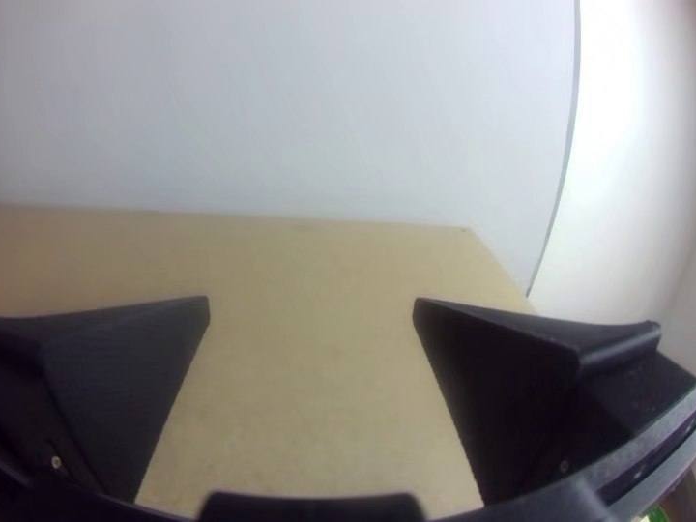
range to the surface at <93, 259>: 0.393 metres
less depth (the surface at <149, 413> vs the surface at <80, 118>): the surface at <149, 413>
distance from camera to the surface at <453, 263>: 0.476 metres
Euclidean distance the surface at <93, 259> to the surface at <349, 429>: 0.431 metres
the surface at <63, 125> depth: 0.552 metres
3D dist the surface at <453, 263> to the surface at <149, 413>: 0.459 metres
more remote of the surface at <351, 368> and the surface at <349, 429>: the surface at <351, 368>
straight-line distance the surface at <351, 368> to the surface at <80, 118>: 0.816 metres
